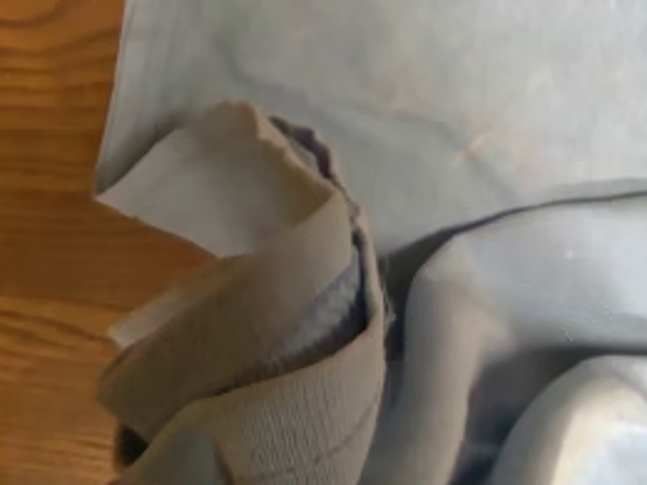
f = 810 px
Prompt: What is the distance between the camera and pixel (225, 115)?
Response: 27 cm

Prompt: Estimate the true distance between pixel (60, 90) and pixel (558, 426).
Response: 21 cm

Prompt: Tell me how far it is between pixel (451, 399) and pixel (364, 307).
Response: 18 cm

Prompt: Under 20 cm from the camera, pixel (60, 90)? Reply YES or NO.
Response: NO

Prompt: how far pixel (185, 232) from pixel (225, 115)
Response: 4 cm

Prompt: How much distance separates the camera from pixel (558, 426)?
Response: 29 cm

